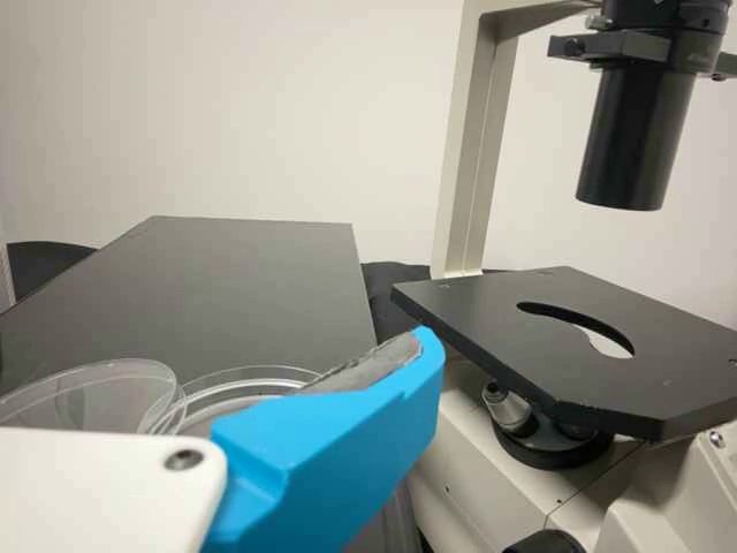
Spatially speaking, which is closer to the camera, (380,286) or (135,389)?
(135,389)

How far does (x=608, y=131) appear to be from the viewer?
0.261m

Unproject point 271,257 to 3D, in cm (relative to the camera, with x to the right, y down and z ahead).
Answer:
(-9.2, -2.0, 49.9)

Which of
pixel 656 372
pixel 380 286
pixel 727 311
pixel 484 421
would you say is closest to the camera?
pixel 656 372

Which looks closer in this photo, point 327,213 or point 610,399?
point 610,399

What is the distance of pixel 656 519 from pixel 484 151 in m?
0.269

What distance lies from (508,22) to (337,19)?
66.5 cm

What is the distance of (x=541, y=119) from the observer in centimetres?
100.1

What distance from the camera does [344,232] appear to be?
598 millimetres

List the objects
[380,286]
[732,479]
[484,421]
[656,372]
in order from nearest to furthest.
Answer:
[732,479]
[656,372]
[484,421]
[380,286]

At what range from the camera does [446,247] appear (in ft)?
1.366

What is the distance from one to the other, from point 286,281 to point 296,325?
0.299 feet

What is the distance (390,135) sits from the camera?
100.3cm

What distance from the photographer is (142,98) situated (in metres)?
0.971

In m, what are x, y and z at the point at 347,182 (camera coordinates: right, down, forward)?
(-0.034, -0.196, 1.033)

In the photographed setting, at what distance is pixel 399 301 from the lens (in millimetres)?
353

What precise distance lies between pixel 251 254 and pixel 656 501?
389 millimetres

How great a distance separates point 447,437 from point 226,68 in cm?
84.2

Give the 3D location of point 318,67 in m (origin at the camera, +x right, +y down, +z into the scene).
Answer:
(-0.086, -0.400, 0.958)

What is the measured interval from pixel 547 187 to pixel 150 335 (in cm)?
91.5

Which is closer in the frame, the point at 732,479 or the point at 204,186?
the point at 732,479

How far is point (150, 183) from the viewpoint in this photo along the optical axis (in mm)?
1026

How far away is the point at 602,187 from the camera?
271mm
